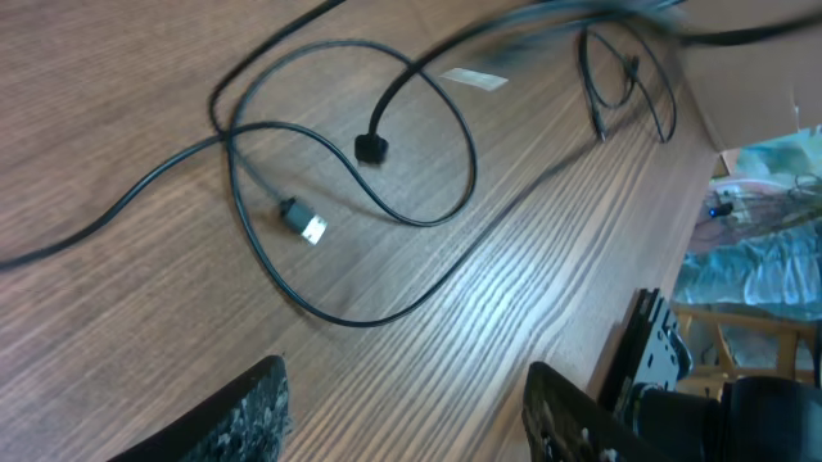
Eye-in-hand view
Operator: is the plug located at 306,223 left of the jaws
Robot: yep
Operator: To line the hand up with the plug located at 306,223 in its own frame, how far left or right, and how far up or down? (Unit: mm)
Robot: left 61 millimeters; down 30 millimeters
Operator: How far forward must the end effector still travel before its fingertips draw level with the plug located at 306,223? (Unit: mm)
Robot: 148 millimeters
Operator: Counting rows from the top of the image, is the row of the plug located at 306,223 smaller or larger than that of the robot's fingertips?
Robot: smaller
